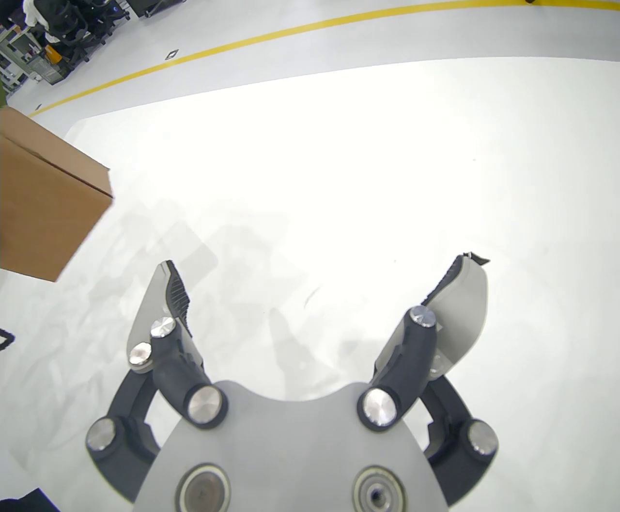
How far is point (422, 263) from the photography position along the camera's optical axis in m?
0.191

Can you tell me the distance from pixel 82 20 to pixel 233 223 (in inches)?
200.84

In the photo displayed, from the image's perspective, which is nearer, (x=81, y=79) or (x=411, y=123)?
(x=411, y=123)

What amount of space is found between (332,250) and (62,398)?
37.5 centimetres

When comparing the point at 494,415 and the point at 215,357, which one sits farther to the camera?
the point at 215,357

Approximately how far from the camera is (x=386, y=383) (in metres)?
0.062

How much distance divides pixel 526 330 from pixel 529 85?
0.796 feet

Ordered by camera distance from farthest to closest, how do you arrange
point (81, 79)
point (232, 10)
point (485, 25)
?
point (81, 79) > point (232, 10) > point (485, 25)

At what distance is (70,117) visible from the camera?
7.809 feet

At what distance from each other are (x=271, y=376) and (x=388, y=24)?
1797 millimetres

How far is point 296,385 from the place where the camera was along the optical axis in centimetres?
19.0

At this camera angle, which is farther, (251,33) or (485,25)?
(251,33)

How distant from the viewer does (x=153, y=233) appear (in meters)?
0.300

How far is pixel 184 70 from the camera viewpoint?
181.1cm

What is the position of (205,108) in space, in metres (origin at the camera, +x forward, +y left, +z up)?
(0.356, 0.149, 0.214)

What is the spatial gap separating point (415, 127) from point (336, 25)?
170.1 cm

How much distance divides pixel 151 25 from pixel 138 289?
12.995ft

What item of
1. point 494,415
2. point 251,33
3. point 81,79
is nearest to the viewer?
point 494,415

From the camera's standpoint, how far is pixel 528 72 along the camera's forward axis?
214 millimetres

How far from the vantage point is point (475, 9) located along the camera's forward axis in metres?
1.077

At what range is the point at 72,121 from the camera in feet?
7.524

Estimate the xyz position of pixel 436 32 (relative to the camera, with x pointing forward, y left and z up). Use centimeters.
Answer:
(109.7, -70.2, 110.2)

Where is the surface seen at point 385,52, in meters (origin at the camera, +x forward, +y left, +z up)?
(1.157, -0.443, 1.017)
